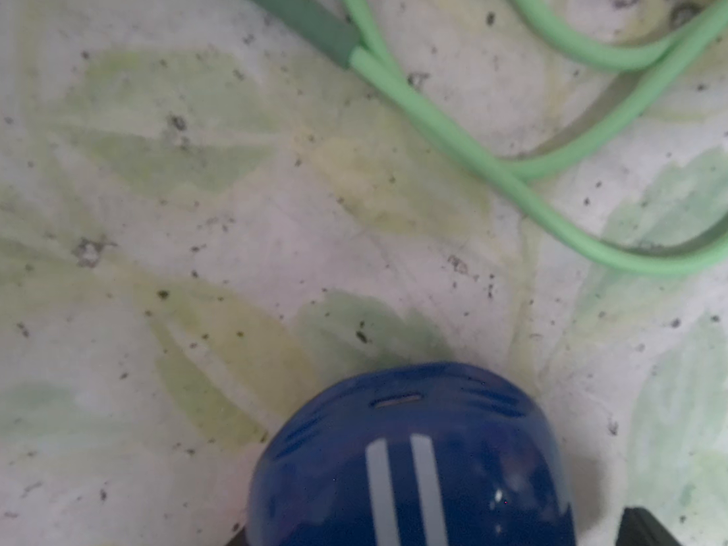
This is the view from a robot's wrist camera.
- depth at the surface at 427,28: 8 centimetres
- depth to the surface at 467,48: 8 centimetres
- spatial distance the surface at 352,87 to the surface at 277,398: 6 centimetres
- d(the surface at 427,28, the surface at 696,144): 5 centimetres
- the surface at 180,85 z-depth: 8 centimetres
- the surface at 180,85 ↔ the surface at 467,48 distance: 5 centimetres
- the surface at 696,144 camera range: 7 centimetres
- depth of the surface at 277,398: 9 centimetres
